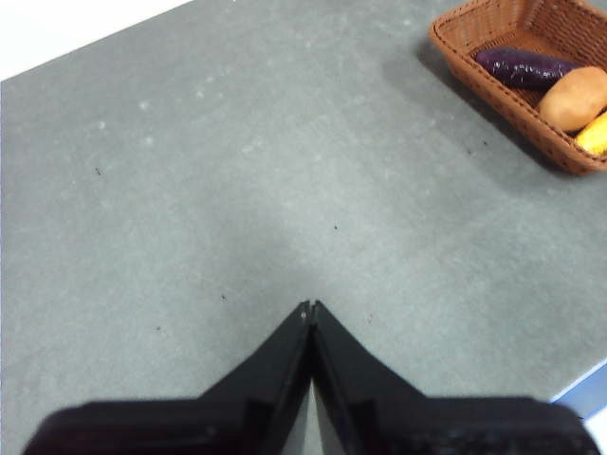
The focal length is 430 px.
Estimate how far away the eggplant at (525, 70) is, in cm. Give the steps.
True span: about 4.6 cm
Endpoints: (522, 87), (529, 51)
Apparent span = sqrt((529 - 522)^2 + (87 - 51)^2) = 37 px
Depth = focal length * true span / apparent span = 430 * 4.6 / 37 = 53.5 cm
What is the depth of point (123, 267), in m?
0.493
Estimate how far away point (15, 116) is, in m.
0.642
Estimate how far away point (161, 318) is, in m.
0.457
